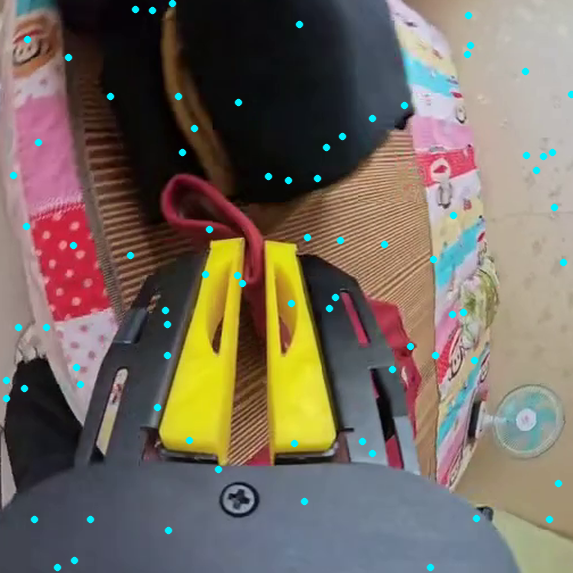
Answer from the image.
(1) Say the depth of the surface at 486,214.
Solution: 54.4 in or so.
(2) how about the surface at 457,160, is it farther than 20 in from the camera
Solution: yes
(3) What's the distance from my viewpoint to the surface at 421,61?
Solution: I'd estimate 36.1 in.
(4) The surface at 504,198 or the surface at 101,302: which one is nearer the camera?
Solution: That's the surface at 101,302.
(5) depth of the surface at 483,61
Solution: About 43.5 in.
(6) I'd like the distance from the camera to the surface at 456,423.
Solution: I'd say 48.5 in.
